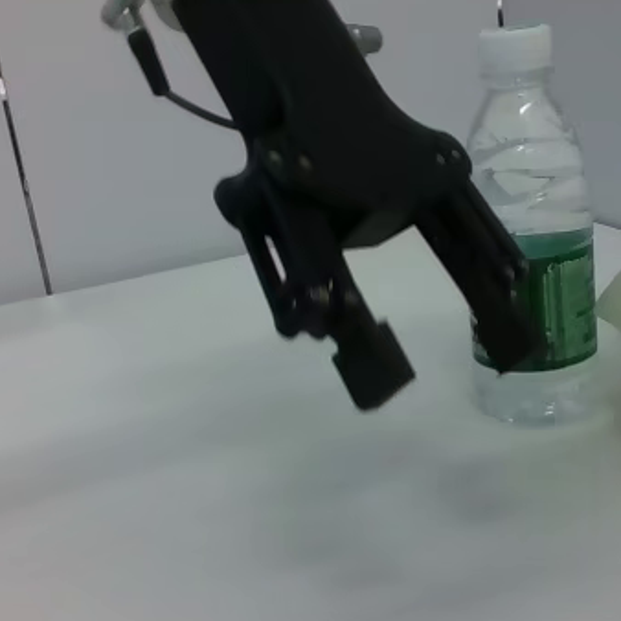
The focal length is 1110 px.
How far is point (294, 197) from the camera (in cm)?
34.0
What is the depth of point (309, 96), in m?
0.341
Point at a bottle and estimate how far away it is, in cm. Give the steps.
Position in the image: (522, 147)
Endpoints: (527, 28), (537, 423)
Span in pixels = √((537 - 527)² + (423 - 28)²) = 395 px
Real span ≈ 17.7 cm
Distance = focal length × real span / span in pixels = 1110 × 17.7 / 395 = 49.7 cm
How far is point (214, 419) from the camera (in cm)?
57.1
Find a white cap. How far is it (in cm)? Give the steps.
Position in the image: (515, 50)
Endpoints: (479, 54), (552, 47)
Span in pixels = √((552 - 479)² + (54 - 47)²) = 73 px
Real span ≈ 3.1 cm
Distance = focal length × real span / span in pixels = 1110 × 3.1 / 73 = 47.1 cm
